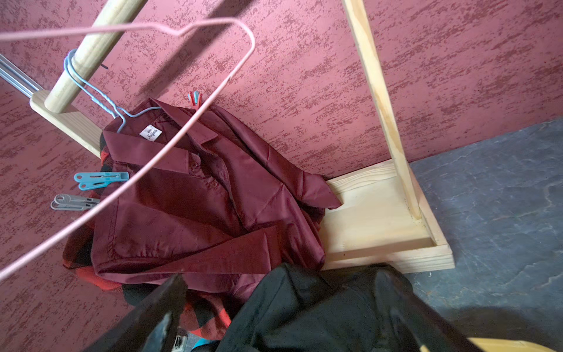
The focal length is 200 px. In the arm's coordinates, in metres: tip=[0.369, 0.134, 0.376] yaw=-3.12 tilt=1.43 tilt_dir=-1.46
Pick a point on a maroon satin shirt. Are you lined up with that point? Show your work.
Maroon satin shirt: at (194, 195)
Going straight down, the gripper lands: below the picture
Gap right in the picture ≈ -0.226 m
Gap up in the picture ≈ 0.236 m
Picture right, in the arm's axes = (cos(yaw), sin(yaw)) = (cos(-3.12), sin(-3.12)) = (-1.000, -0.022)
Picture up, in the arm's axes = (-sin(yaw), cos(yaw)) = (0.022, -1.000)
Move = gap right * picture right + gap up * picture up = -0.226 * (-1.000, -0.022) + 0.236 * (0.022, -1.000) = (0.231, -0.231) m
Target = tip + move = (0.369, 0.134) + (0.231, -0.231) = (0.600, -0.097) m
Distance to move = sqrt(0.231^2 + (-0.231)^2) = 0.327 m
Lined up (within 0.02 m)? 0.327 >= 0.02, so no
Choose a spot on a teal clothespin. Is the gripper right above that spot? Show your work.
Teal clothespin: at (100, 180)
Going straight down, the gripper lands: below the picture
Gap right in the picture ≈ -0.244 m
Gap up in the picture ≈ 0.164 m
Picture right, in the arm's axes = (cos(yaw), sin(yaw)) = (cos(-3.12), sin(-3.12)) = (-1.000, -0.022)
Picture up, in the arm's axes = (-sin(yaw), cos(yaw)) = (0.022, -1.000)
Move = gap right * picture right + gap up * picture up = -0.244 * (-1.000, -0.022) + 0.164 * (0.022, -1.000) = (0.248, -0.159) m
Target = tip + move = (0.369, 0.134) + (0.248, -0.159) = (0.617, -0.025) m
Distance to move = sqrt(0.248^2 + (-0.159)^2) = 0.295 m
Lined up (within 0.02 m)? 0.295 >= 0.02, so no
